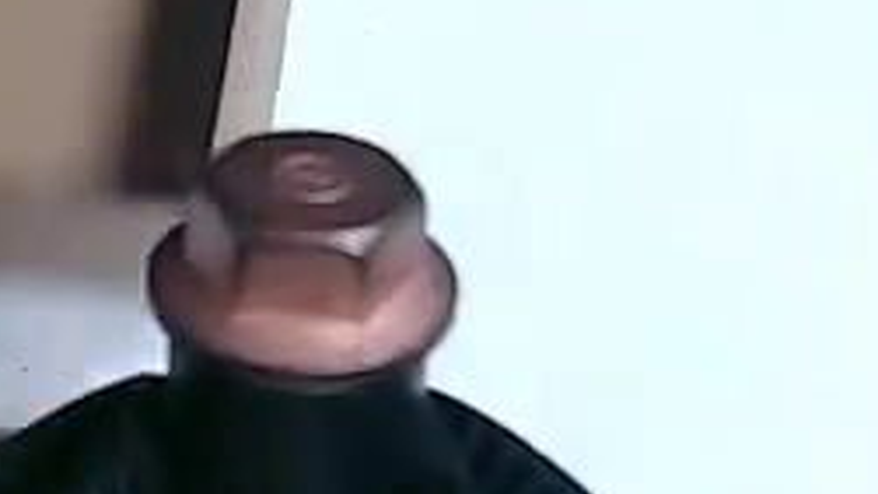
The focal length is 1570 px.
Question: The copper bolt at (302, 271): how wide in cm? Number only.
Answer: 2.3

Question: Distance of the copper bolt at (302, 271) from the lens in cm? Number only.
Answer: 11.4

